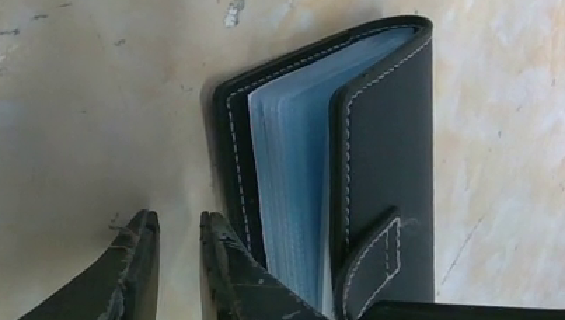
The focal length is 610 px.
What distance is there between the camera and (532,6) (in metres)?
0.276

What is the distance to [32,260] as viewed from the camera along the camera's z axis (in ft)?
0.424

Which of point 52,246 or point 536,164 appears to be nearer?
point 52,246

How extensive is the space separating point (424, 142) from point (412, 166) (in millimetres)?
11

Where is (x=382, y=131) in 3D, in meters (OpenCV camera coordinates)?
(0.024, -0.007, 0.161)

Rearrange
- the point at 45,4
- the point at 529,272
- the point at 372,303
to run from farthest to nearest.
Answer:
the point at 529,272
the point at 372,303
the point at 45,4

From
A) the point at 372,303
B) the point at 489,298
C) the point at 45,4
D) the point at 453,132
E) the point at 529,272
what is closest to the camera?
the point at 45,4

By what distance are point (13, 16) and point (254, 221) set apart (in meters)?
0.081

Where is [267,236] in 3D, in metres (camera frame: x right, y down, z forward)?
(-0.005, 0.020, 0.166)

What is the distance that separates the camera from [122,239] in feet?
0.384

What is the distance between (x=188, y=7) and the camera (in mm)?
145

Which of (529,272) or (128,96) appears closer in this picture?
(128,96)

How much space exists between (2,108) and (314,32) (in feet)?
0.314

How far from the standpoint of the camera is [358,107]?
0.147m

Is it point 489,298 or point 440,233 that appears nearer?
point 440,233

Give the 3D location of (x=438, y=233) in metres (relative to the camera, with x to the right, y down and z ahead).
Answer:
(0.062, 0.030, 0.262)

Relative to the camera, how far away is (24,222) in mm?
125

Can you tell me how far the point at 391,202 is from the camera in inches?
6.83

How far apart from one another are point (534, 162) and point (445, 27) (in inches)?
4.58

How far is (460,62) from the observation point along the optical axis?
245 millimetres

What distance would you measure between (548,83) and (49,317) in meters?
0.281

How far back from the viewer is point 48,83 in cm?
12.2

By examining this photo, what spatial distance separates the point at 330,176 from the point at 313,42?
4.8 centimetres
